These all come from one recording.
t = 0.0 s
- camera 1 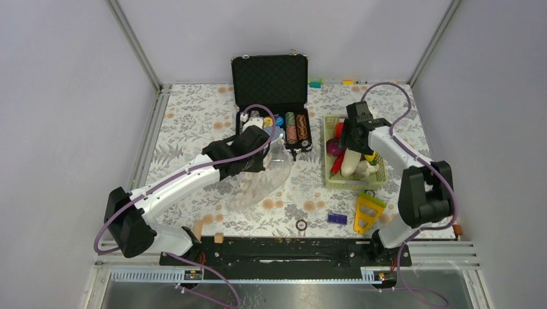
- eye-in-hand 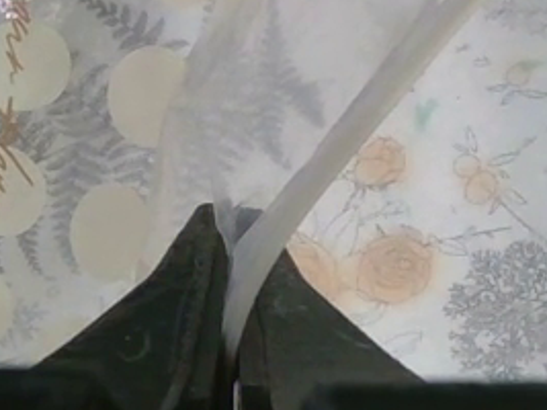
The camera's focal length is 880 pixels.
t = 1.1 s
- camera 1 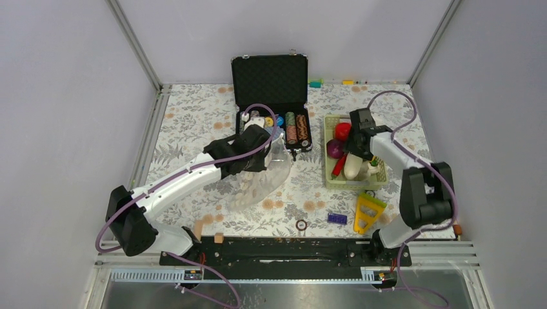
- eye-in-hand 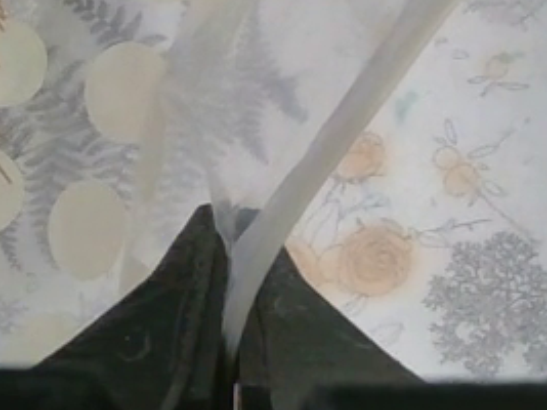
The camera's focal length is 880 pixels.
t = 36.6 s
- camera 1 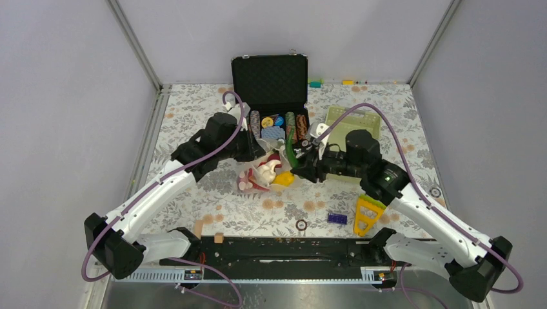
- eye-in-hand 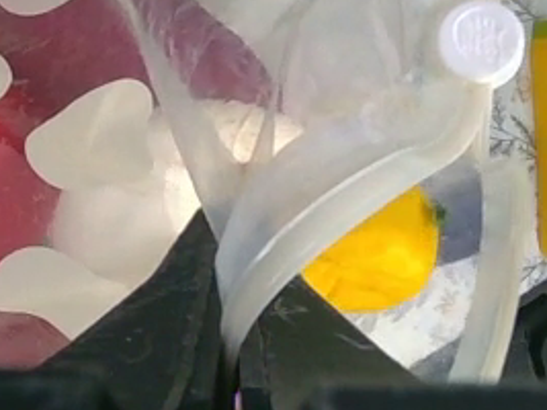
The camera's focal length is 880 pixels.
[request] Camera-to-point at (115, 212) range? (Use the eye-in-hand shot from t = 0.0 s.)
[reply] around 301 mm
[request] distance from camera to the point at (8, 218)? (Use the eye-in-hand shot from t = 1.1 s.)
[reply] around 294 mm
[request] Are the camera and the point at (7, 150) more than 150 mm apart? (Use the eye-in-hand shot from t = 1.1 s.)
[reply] yes
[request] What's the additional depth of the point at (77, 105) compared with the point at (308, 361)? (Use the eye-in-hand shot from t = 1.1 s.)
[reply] around 200 mm
